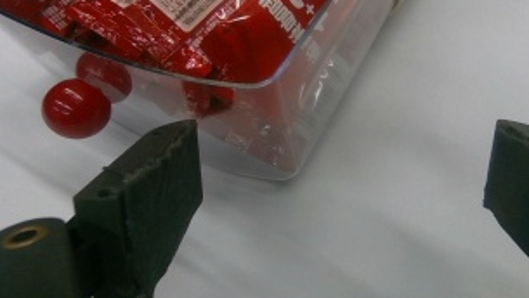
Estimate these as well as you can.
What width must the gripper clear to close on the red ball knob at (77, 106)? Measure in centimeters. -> Somewhere near 1.7 cm.
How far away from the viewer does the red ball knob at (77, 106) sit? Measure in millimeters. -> 105 mm or so.
